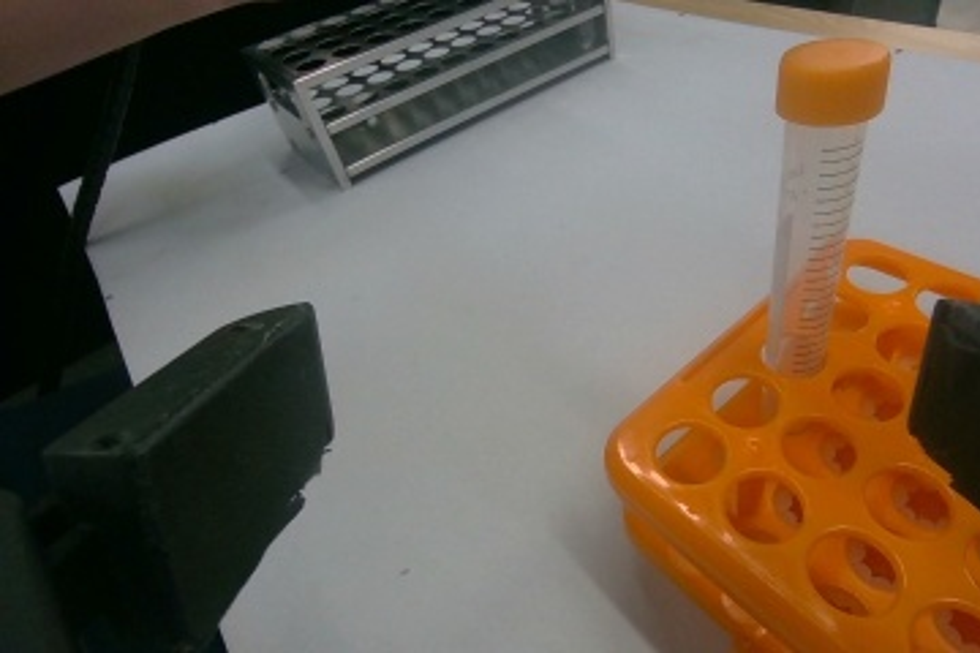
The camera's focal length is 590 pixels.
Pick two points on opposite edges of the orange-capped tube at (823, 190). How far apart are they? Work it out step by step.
Actual size ≈ 8.3 cm
Edge pixels: (808, 373), (836, 40)
Size in the image = √((836 - 808)² + (373 - 40)²) = 334 px
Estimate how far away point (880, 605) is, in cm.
11.9
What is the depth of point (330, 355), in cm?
27.3
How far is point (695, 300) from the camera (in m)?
0.262
